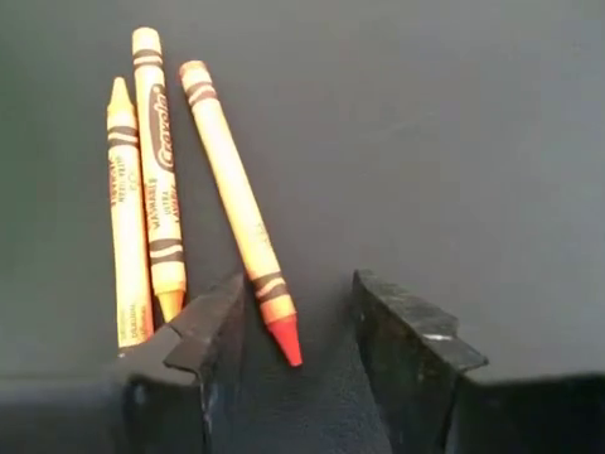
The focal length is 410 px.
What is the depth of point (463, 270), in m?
0.12
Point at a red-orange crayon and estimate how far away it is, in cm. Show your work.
Location: (237, 209)
Endpoints: (189, 62), (298, 366)
Size in pixels = sqrt((298 - 189)^2 + (366 - 62)^2) = 323 px
True size: about 9.6 cm
Depth = focal length * true size / size in pixels = 410 * 9.6 / 323 = 12.2 cm
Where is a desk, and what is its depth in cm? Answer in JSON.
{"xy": [485, 150], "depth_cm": 12.7}
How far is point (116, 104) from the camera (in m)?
0.12
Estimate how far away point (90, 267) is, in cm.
11.3
